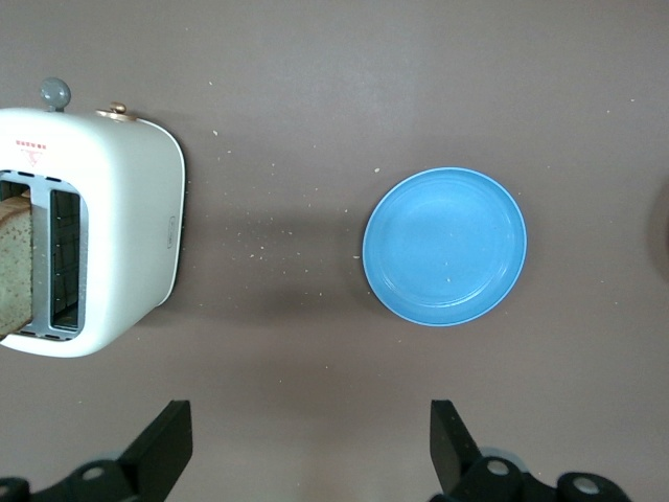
[request] If the gripper's lateral error is its position minus the toaster's, with rightward positive in the camera view, is that error negative or positive?
[reply] positive
[request] If the gripper moved right, as seen from its wrist camera, would that carry it toward the toaster?
[reply] no
